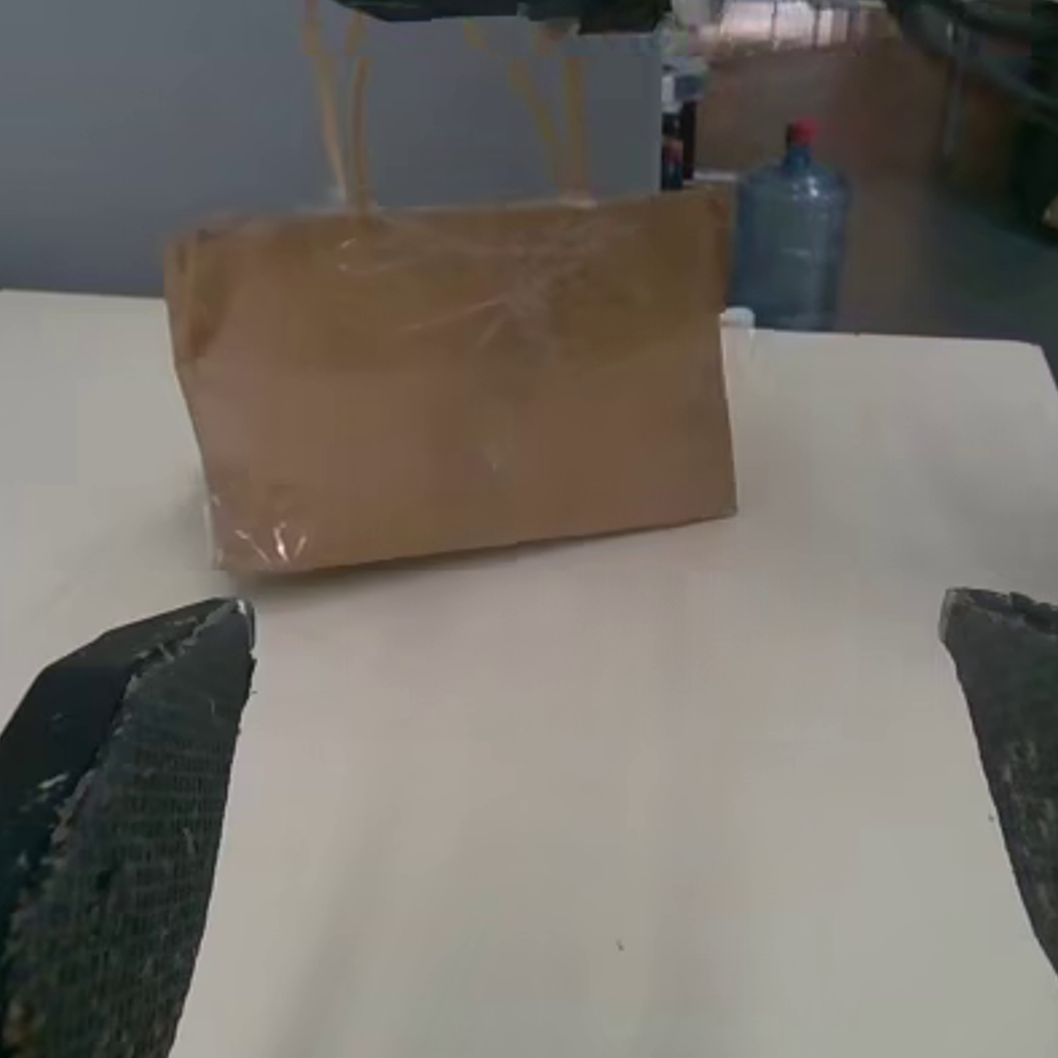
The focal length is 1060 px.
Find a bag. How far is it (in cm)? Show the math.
Position in the image: (456, 379)
Edges: (168, 301), (726, 234)
Size in the image = sqrt((726 - 168)^2 + (301 - 234)^2) = 562 px
Actual size ≈ 21.5 cm
Distance from the camera = focal length * actual size / size in the image = 1060 * 21.5 / 562 = 40.6 cm
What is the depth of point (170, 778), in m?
0.08
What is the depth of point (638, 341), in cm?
41.9
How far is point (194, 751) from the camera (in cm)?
8.4
